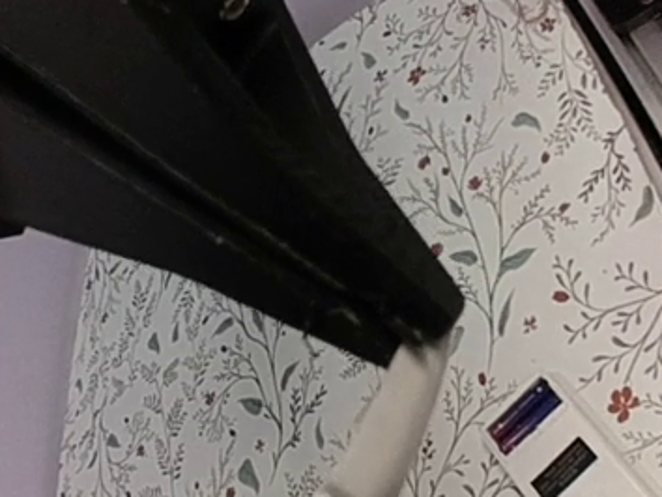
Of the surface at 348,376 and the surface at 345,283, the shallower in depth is the surface at 345,283.
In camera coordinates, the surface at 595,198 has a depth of 37.9 centimeters.
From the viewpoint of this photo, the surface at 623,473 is 29.8 centimeters away.
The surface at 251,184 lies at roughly 7.7 centimeters from the camera.
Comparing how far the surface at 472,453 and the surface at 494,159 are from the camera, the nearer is the surface at 472,453.
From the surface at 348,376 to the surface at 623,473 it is 21.7 centimeters.
